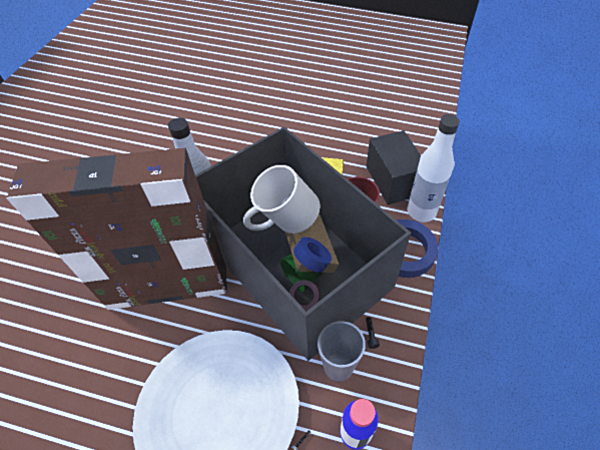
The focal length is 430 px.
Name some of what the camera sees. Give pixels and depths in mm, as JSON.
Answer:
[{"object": "plate", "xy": [217, 405], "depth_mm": 656}, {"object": "bottle", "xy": [359, 424], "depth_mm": 522}, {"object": "box", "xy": [393, 165], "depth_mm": 823}, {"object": "cup", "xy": [341, 349], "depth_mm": 682}]

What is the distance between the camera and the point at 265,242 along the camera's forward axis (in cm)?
82.6

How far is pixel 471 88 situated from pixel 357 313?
2082 mm

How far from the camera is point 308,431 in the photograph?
0.624m

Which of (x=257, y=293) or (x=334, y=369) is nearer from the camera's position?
(x=334, y=369)

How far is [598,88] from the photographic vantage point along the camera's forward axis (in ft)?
7.688

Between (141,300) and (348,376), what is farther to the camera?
(141,300)

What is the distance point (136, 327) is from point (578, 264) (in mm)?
1692

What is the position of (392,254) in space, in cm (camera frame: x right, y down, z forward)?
(13.5, 4.3, 62.8)

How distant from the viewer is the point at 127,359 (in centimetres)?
70.8

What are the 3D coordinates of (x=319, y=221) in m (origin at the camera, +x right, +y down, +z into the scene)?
(0.034, -0.005, 0.754)

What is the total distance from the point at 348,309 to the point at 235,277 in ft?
0.757

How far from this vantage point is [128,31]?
1.268m

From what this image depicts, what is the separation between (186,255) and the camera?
0.658 meters

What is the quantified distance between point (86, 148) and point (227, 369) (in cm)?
60.9

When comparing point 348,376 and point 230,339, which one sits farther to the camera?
point 230,339

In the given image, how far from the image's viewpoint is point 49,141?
3.309 ft

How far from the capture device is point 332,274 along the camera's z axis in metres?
0.780
